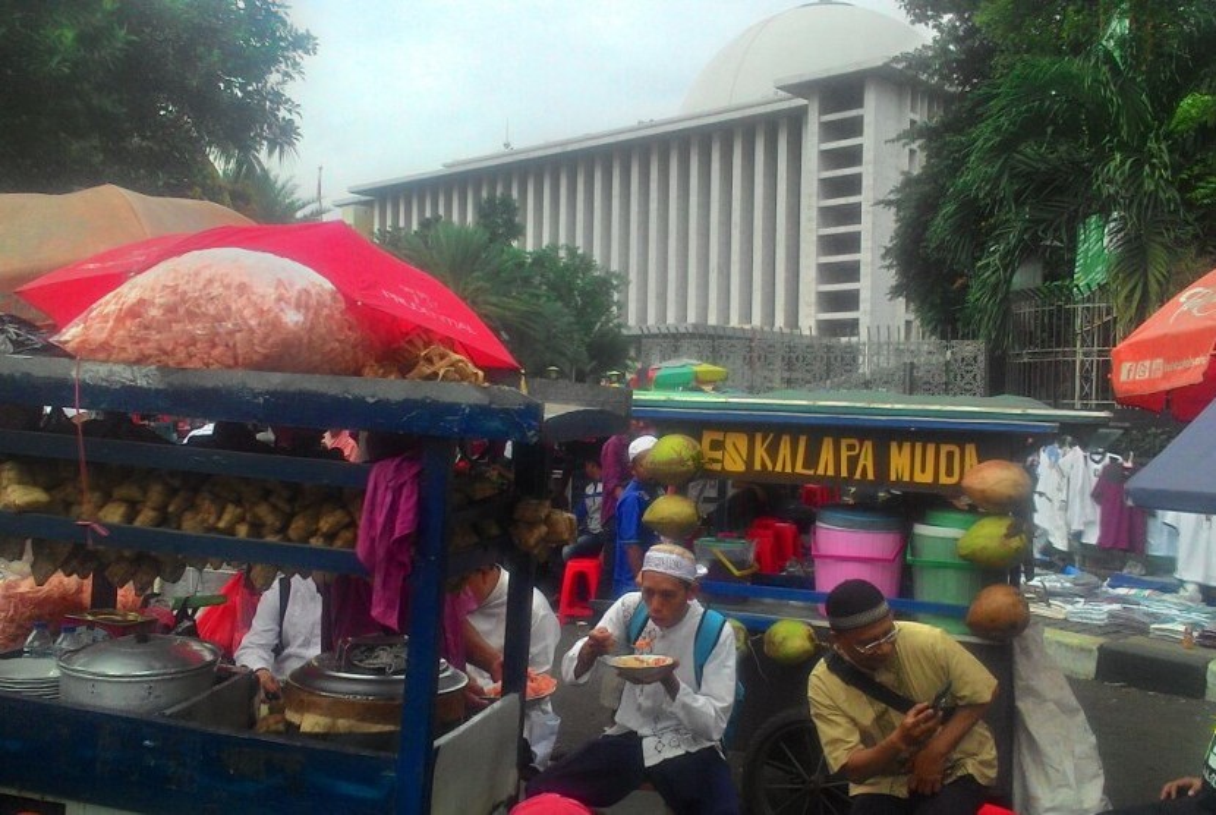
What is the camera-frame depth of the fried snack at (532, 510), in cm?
332.4
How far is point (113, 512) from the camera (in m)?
3.031
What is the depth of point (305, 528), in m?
2.930
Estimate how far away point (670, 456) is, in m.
5.285
